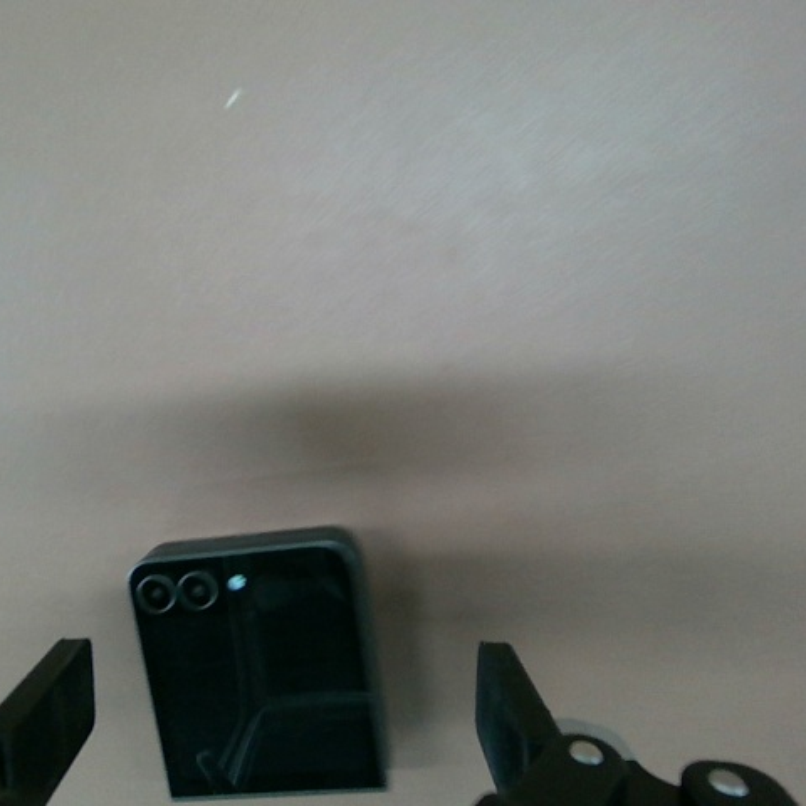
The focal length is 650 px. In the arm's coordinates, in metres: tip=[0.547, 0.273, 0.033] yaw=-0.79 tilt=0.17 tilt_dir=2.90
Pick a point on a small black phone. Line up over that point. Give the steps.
Small black phone: pixel (252, 622)
Going straight down, the gripper lands at: (305, 607)
Error right in the image ≈ -0.017 m
Error up in the image ≈ -0.006 m
Image right, in the arm's axes = (cos(yaw), sin(yaw)) = (cos(-0.79), sin(-0.79)) = (0.704, -0.710)
Image up, in the arm's axes = (-sin(yaw), cos(yaw)) = (0.710, 0.704)
Move = error right × image right + error up × image up = -0.017 × (0.704, -0.710) + (-0.006) × (0.710, 0.704) = (-0.016, 0.008) m
Target = tip + move = (0.547, 0.273) + (-0.016, 0.008) = (0.531, 0.281) m
Length of the move = √((-0.016)² + 0.008²) = 0.018 m
Already lined up (within 0.02 m)? 0.018 < 0.02, so yes
